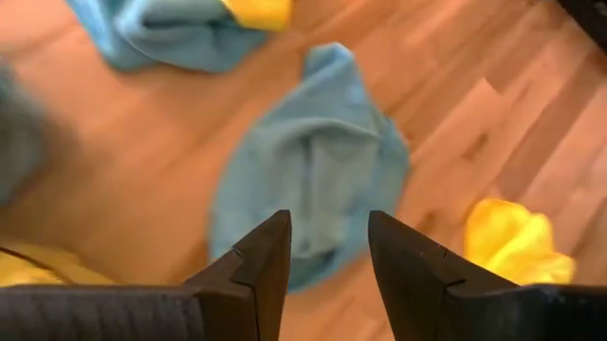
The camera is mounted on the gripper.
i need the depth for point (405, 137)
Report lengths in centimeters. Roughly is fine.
The camera is 34 centimeters from point (405, 137).
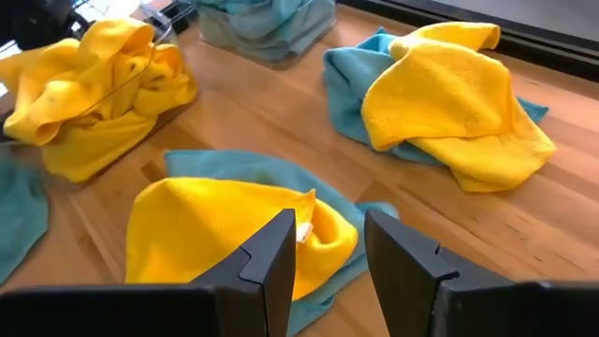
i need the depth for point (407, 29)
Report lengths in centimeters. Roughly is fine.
The camera is 43 centimeters from point (407, 29).
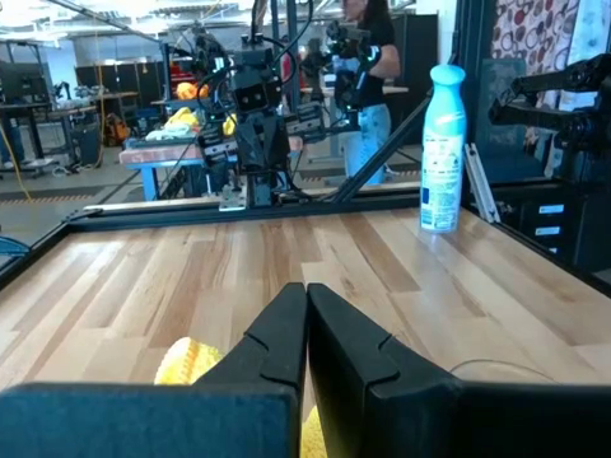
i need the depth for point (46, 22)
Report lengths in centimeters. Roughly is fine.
The camera is 410 centimeters from point (46, 22).
